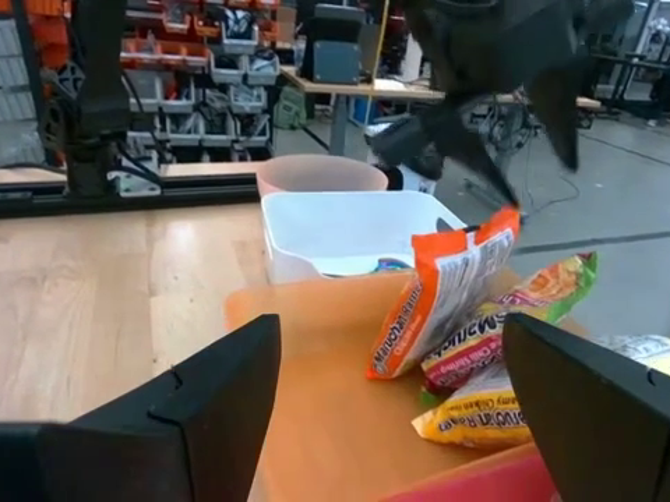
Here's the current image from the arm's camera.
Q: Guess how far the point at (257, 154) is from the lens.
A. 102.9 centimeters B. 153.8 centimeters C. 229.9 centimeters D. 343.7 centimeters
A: C
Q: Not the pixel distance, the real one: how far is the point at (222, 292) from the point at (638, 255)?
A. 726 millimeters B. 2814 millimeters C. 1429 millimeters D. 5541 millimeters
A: B
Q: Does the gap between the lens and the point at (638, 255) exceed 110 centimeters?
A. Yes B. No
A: A
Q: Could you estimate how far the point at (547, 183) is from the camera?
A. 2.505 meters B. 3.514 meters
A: B
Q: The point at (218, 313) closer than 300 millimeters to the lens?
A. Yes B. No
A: B
